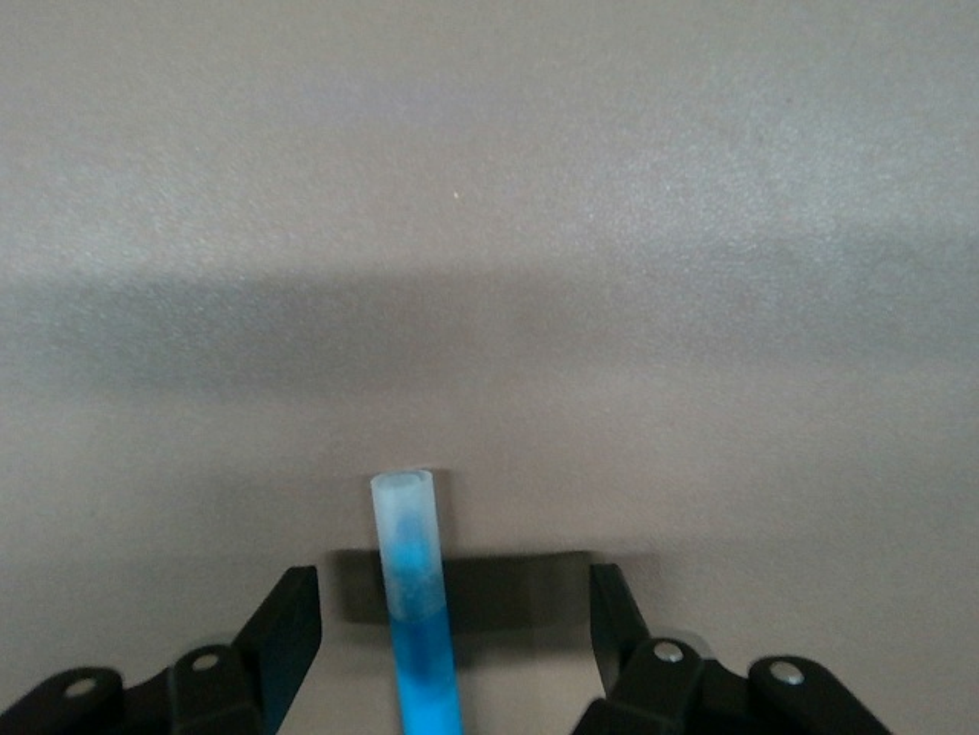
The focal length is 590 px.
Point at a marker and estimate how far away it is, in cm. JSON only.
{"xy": [413, 614], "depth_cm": 14.7}
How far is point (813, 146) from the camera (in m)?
0.14
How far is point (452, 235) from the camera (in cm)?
14.3
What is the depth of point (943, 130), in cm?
13.6
